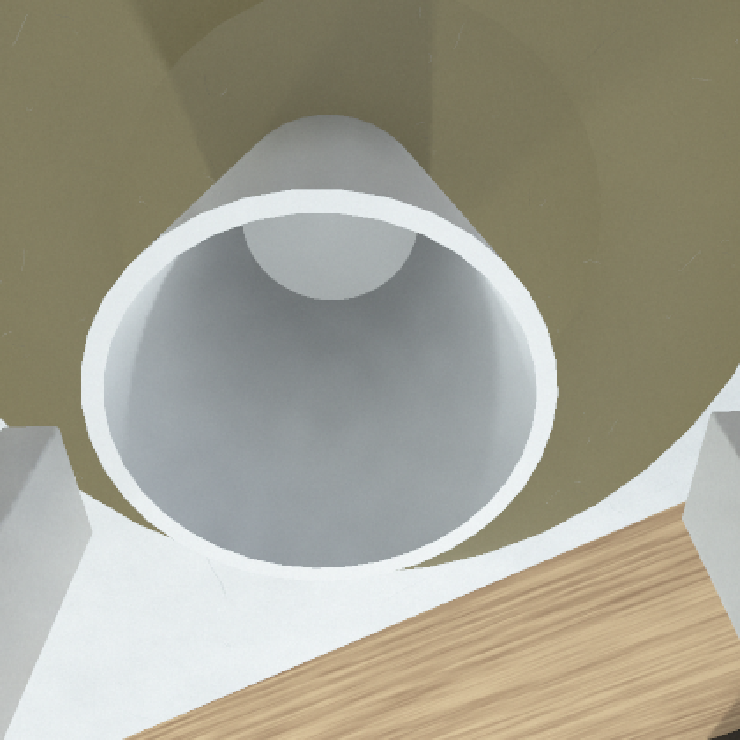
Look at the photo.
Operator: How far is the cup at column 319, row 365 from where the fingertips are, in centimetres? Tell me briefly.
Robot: Around 5.1 cm to the cup at column 319, row 365.
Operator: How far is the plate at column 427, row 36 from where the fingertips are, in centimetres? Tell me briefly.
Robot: Around 9.5 cm to the plate at column 427, row 36.
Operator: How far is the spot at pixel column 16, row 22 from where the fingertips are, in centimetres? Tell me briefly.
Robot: Around 11.3 cm to the spot at pixel column 16, row 22.
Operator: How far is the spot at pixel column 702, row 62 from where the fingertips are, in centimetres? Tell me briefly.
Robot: Around 11.1 cm to the spot at pixel column 702, row 62.
